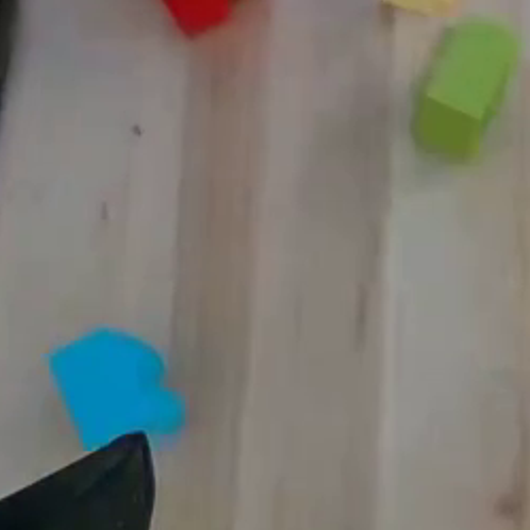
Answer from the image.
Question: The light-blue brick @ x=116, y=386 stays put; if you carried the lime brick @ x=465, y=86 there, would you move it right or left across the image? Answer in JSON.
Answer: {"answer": "left"}

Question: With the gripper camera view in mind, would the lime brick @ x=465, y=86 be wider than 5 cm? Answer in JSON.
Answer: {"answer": false}

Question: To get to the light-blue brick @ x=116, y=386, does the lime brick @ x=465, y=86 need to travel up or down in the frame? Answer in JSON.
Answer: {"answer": "down"}

